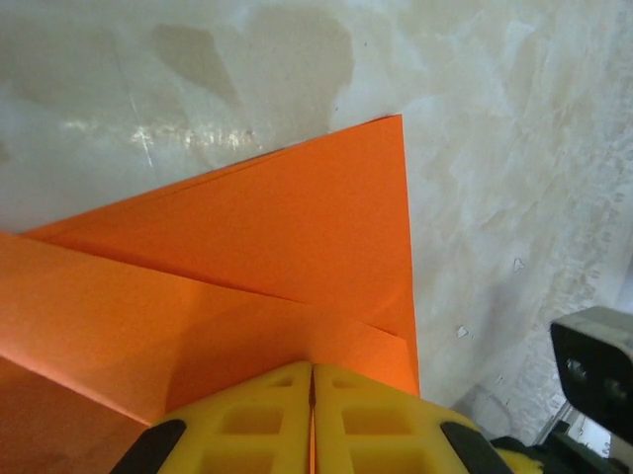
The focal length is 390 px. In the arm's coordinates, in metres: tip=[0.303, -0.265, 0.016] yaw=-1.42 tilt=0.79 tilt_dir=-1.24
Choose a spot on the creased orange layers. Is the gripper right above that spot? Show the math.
Creased orange layers: at (297, 227)
Where the gripper would land: (308, 378)
Error right in the picture ≈ -0.004 m
Error up in the picture ≈ 0.040 m
Picture right, in the arm's axes = (cos(yaw), sin(yaw)) = (cos(-1.42), sin(-1.42)) = (0.150, -0.989)
Picture up, in the arm's axes = (-sin(yaw), cos(yaw)) = (0.989, 0.150)
Move = error right × picture right + error up × picture up = -0.004 × (0.150, -0.989) + 0.040 × (0.989, 0.150) = (0.039, 0.010) m
New position = tip + move = (0.303, -0.265) + (0.039, 0.010) = (0.342, -0.255) m
Distance to move = √(0.039² + 0.010²) = 0.040 m
Lined up (within 0.02 m)? 0.040 ≥ 0.02, so no
